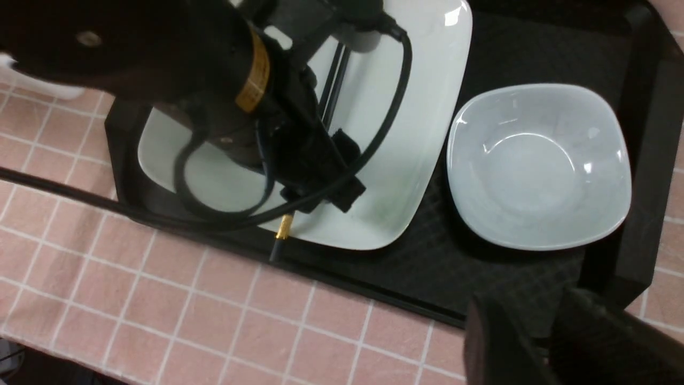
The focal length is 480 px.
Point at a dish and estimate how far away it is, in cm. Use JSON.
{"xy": [539, 166], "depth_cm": 39.1}
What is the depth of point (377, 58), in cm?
42.1
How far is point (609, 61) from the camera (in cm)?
41.0
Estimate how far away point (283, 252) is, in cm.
40.0
